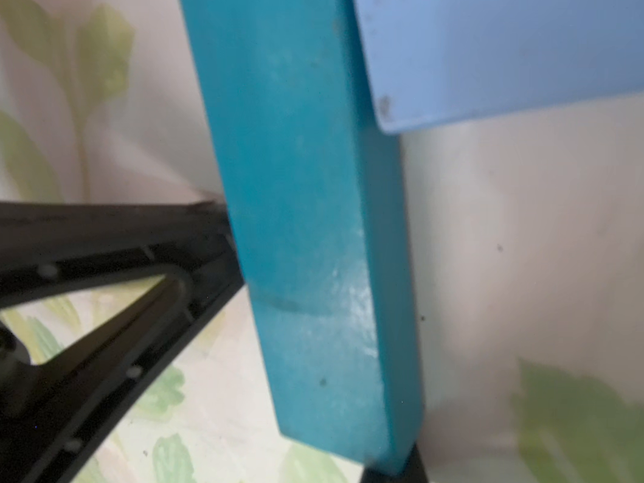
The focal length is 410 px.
Please report the distance between the lens and the spot at pixel column 167, row 250.
(A) 39.4 centimetres (B) 9.3 centimetres (C) 4.5 centimetres (D) 19.1 centimetres
(B)
Check which of the spot at pixel column 70, row 16 and the spot at pixel column 328, row 219 is farther from the camera.
(A) the spot at pixel column 328, row 219 (B) the spot at pixel column 70, row 16
(B)
Which is more close to camera, the spot at pixel column 128, row 339 or the spot at pixel column 392, row 433?
(A) the spot at pixel column 392, row 433 (B) the spot at pixel column 128, row 339
(A)
Is distance camera to the spot at pixel column 211, row 34 smaller than 4 centimetres?
(A) No (B) Yes
(A)
What's the depth to the spot at pixel column 132, row 267?
(A) 8.9 centimetres (B) 4.6 centimetres (C) 2.4 centimetres (D) 1.2 centimetres
(A)
In the actual world, the spot at pixel column 128, row 339 is how far from the spot at pixel column 211, row 34?
(A) 6.1 centimetres (B) 3.2 centimetres
(A)
